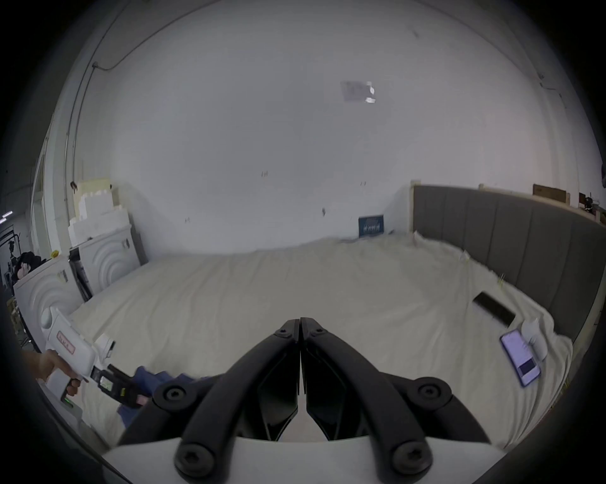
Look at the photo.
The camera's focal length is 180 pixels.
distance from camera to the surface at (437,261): 58.2cm
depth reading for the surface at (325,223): 112.9cm
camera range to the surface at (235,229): 114.6cm
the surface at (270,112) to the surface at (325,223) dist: 80.4cm
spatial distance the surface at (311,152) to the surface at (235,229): 69.9cm
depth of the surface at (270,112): 92.0cm
